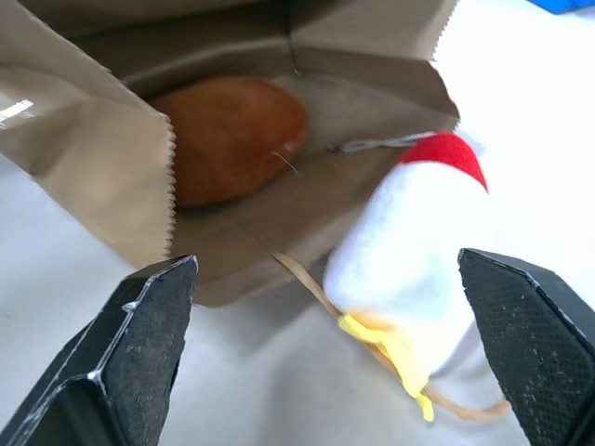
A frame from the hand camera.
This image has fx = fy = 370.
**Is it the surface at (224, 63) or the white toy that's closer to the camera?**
the white toy

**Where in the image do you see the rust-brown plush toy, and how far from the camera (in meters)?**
(229, 136), 0.188 m

